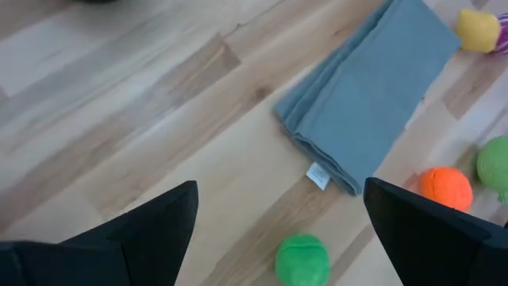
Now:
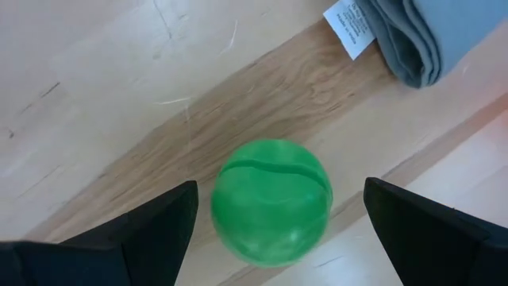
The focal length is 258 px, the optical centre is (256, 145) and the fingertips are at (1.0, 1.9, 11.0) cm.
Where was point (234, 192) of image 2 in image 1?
[288, 260]
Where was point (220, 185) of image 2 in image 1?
[280, 258]
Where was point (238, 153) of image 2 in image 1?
[284, 243]
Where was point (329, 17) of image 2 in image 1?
[308, 174]
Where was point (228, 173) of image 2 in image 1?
[285, 252]
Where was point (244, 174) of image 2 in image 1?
[291, 251]
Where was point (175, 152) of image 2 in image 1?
[252, 245]
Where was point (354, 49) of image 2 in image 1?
[322, 184]
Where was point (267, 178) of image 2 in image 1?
[301, 252]
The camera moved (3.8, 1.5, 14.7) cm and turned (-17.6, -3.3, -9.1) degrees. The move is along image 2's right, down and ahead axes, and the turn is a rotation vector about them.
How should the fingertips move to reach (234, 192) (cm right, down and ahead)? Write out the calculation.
In image 1: (288, 260)
Lens distortion: small
Corrected for the turn = (288, 260) rotated by (17.6, 3.3, 9.1) degrees = (289, 179)
Disparity in x = 289 − 234 = 55 px
Pixels from centre = 289 − 256 = 33 px
Depth = (focal length × move right − pixels from centre × move ahead) ÷ disparity = (258 × 3.8 − 33 × 14.7) ÷ 55 = (980.4 − 485.1) ÷ 55 = 495.3 ÷ 55 = 9.0 cm
Right of the camera = (x − centre x) × depth ÷ focal length = (234 − 256) × 9.0 ÷ 258 = -0.8 cm
Down from the camera = (y − centre y) × depth ÷ focal length = (192 − 145) × 9.0 ÷ 258 = 1.6 cm
Offset = (right, down, depth) − fingertips = (-0.8, 1.6, 9.0) − (1.0, 1.9, 11.0) = (-1.8, -0.3, -2.0) cm
Between the fingers? yes
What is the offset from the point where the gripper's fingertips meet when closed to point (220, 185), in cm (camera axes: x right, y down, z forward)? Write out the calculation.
In image 1: (280, 258)
Lens distortion: small
Corrected for the turn = (280, 258) rotated by (17.6, 3.3, 9.1) degrees = (282, 176)
Disparity in x = 282 − 220 = 62 px
Pixels from centre = 282 − 256 = 26 px
Depth = (focal length × move right − pixels from centre × move ahead) ÷ disparity = (258 × 3.8 − 26 × 14.7) ÷ 62 = (980.4 − 382.2) ÷ 62 = 598.2 ÷ 62 = 9.6 cm
Right of the camera = (x − centre x) × depth ÷ focal length = (220 − 256) × 9.6 ÷ 258 = -1.3 cm
Down from the camera = (y − centre y) × depth ÷ focal length = (185 − 145) × 9.6 ÷ 258 = 1.5 cm
Offset = (right, down, depth) − fingertips = (-1.3, 1.5, 9.6) − (1.0, 1.9, 11.0) = (-2.3, -0.4, -1.4) cm
Between the fingers? maybe
